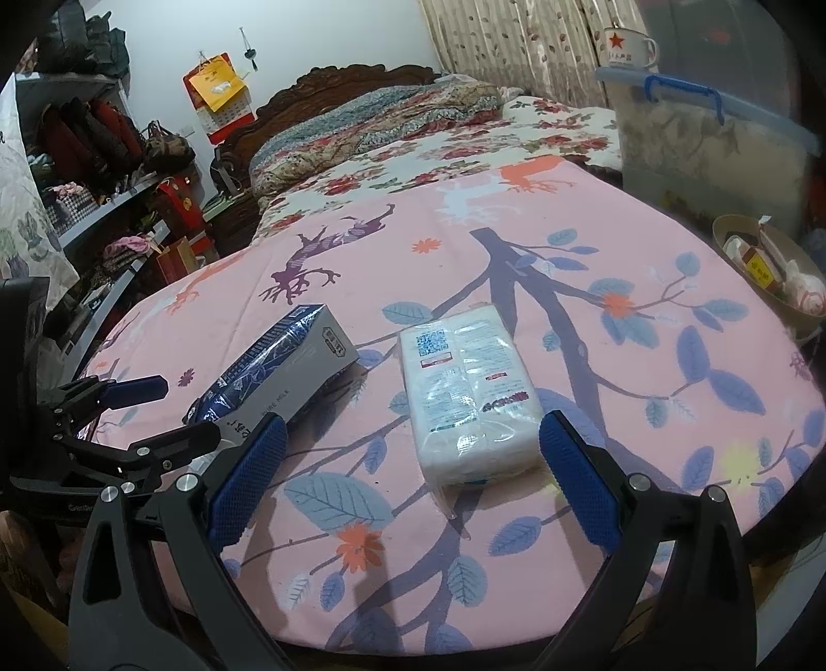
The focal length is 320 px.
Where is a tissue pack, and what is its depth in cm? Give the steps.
Pixel: (473, 398)
Edges: (410, 413), (531, 381)
Size in pixels = √((531 - 410)² + (413 - 381)²) = 125 px
Physical size ≈ 5.9 cm
Depth = focal length · physical size / size in pixels = 320 · 5.9 / 125 = 15.1 cm
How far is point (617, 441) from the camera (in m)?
0.137
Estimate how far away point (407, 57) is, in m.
1.749
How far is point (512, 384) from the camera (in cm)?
14.2
